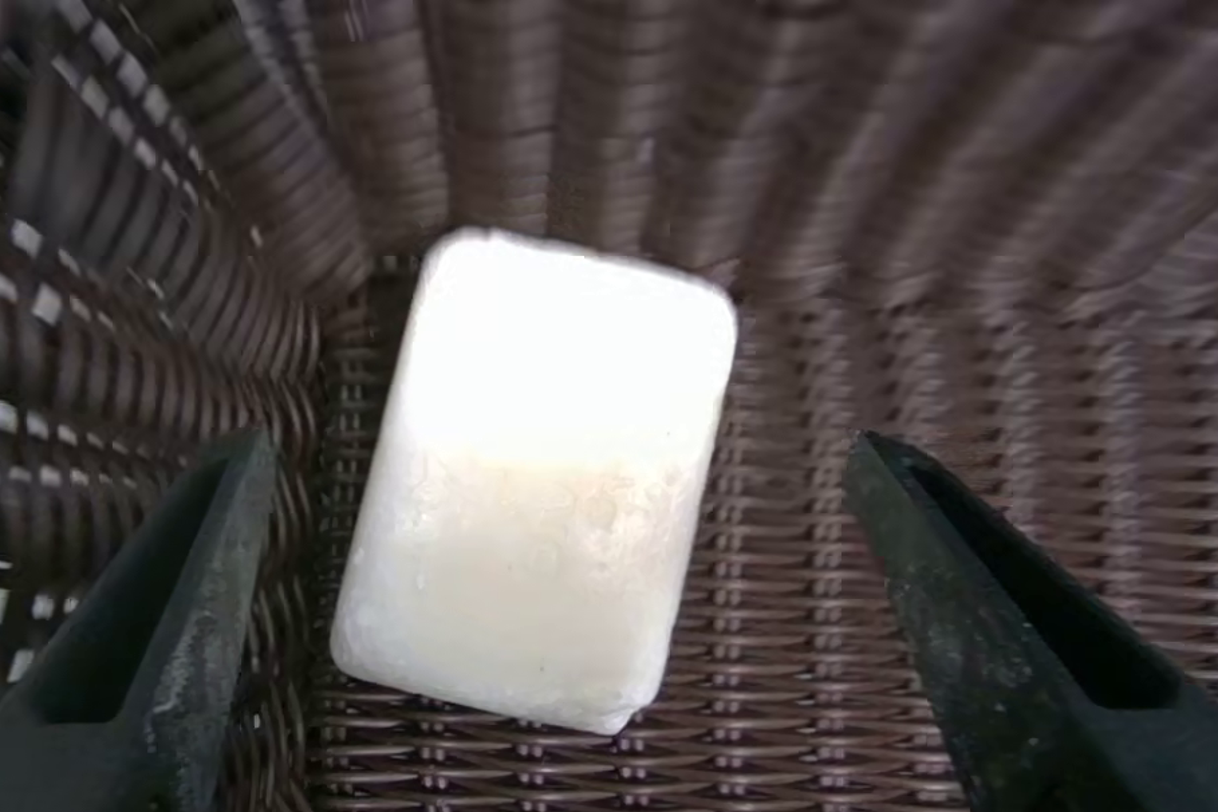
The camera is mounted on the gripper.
width of the white block (meters)? Answer: About 0.060 meters across.
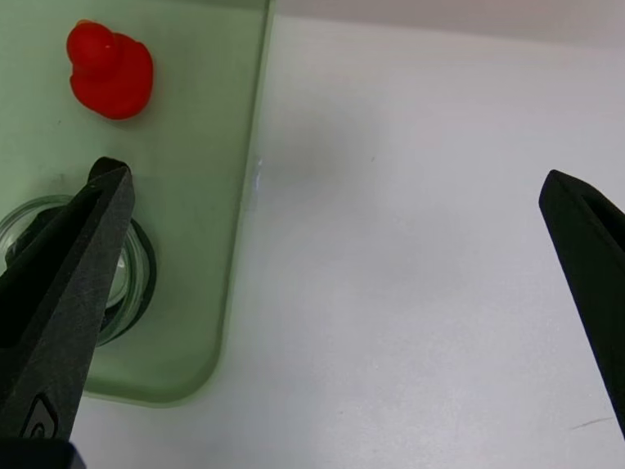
width of the duck (meters)? Answer: About 0.045 meters across.
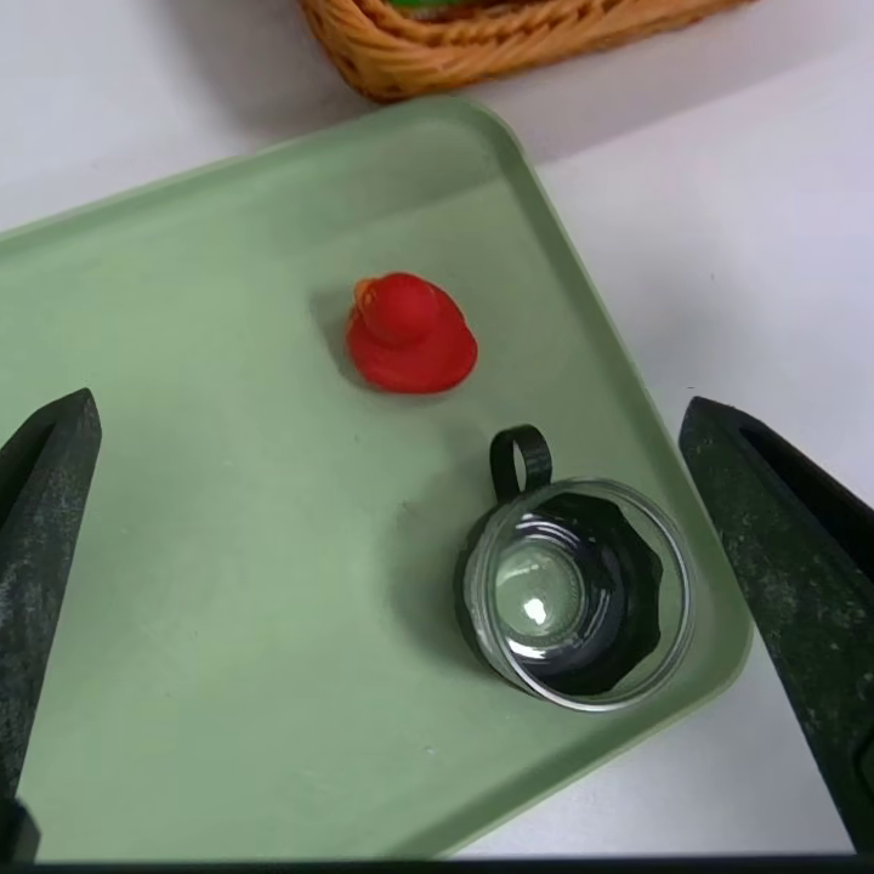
width of the red duck (meters)? Answer: About 0.048 meters across.
